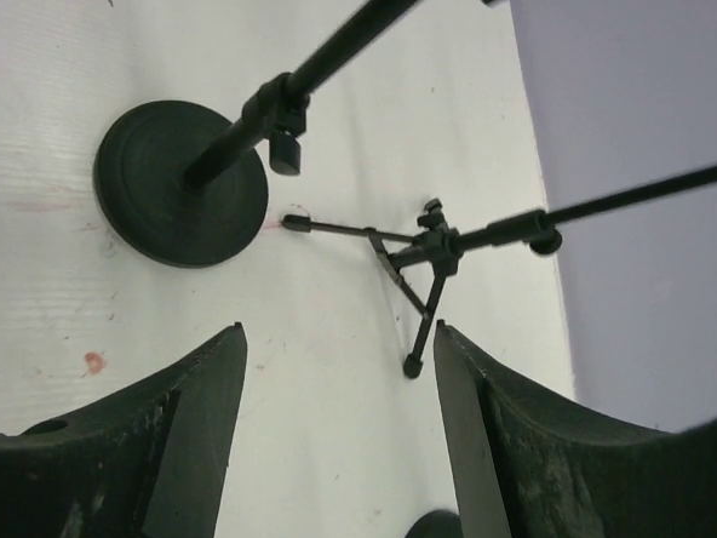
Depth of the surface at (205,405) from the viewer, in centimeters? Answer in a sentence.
The depth of the surface at (205,405) is 10.7cm.

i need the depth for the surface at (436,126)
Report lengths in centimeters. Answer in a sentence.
From the viewpoint of this photo, the surface at (436,126) is 52.3cm away.

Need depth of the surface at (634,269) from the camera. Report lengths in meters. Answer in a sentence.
Looking through the camera, the surface at (634,269) is about 0.574m away.

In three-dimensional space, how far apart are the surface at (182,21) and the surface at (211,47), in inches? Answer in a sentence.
The vector from the surface at (182,21) to the surface at (211,47) has a length of 1.0in.

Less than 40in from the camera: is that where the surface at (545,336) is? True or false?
true

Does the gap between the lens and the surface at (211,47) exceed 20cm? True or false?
true

